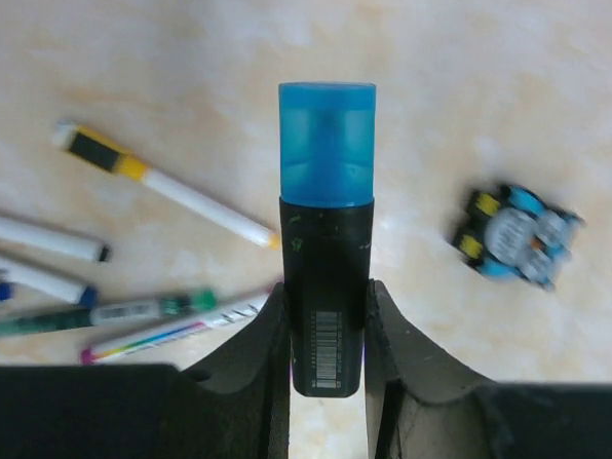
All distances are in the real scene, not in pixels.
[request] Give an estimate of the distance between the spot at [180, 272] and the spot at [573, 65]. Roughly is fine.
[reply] 26 centimetres
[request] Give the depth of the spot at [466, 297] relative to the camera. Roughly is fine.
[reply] 28 centimetres
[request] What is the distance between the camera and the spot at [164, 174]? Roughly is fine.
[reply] 22 centimetres
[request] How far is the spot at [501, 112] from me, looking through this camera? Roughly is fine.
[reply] 26 centimetres
